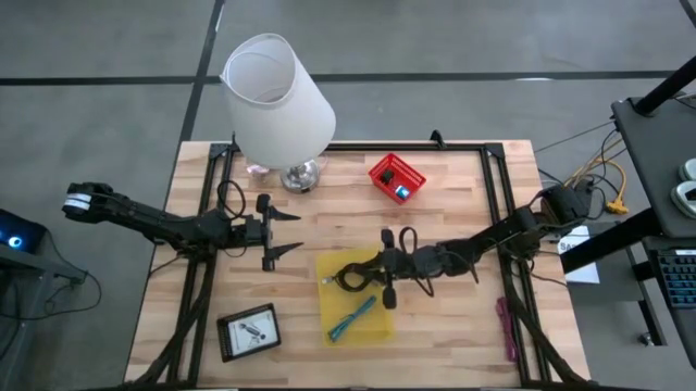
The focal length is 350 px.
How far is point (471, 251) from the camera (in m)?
0.769
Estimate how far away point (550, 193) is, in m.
0.688
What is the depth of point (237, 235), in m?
0.815
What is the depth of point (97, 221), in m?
0.752
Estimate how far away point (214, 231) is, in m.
0.740
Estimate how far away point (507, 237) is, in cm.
70.5
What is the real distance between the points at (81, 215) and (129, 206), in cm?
9.6
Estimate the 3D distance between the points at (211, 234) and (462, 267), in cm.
56.2
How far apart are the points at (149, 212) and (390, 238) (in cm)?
56.1
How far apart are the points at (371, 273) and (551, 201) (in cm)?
41.7
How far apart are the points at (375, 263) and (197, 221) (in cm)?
42.0
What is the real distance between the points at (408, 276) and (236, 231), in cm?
41.8
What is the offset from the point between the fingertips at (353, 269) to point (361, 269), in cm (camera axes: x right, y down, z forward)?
1.8, -0.3, -1.4
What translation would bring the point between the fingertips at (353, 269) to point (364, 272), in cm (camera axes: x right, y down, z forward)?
2.6, 0.1, -2.0
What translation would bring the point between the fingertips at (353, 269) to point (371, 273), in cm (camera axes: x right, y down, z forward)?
4.1, 0.2, -2.8
